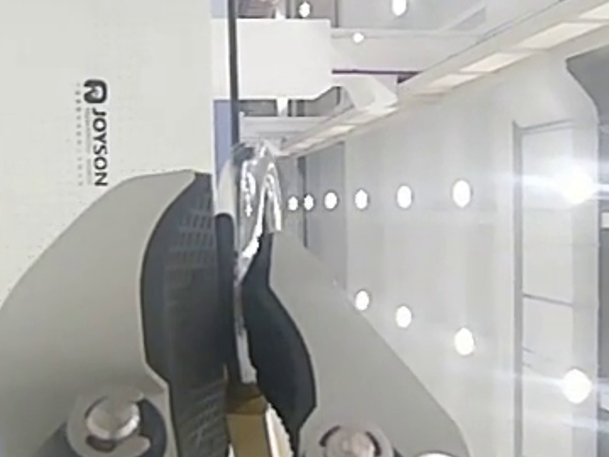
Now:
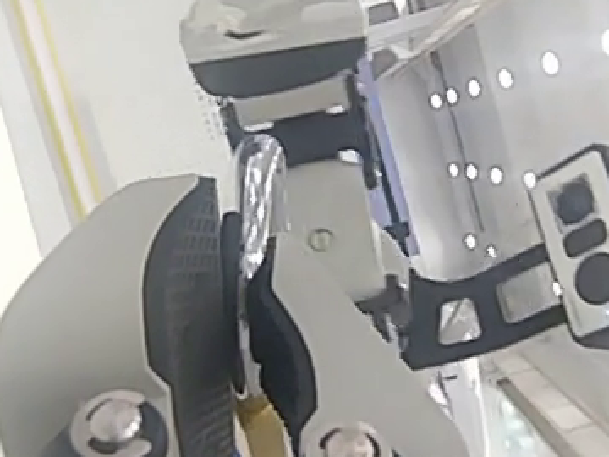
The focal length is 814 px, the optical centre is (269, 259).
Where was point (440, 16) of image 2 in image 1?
[316, 126]
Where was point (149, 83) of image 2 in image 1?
[24, 114]
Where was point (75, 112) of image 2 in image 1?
out of view
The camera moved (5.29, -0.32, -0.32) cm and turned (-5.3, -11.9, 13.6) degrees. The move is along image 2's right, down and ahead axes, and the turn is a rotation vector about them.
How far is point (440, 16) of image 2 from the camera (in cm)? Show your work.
In image 1: (316, 126)
Lens distortion: small
With the camera's turn undone = (316, 126) rotated by (5.3, 11.9, -13.6) degrees = (447, 14)
Parallax in x = 447 − 440 = 7 px, too small to triangulate
Depth by eye ≈ 710.4 cm
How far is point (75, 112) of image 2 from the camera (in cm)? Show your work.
In image 1: out of view, so can't triangulate
Depth by eye ≈ 331.4 cm
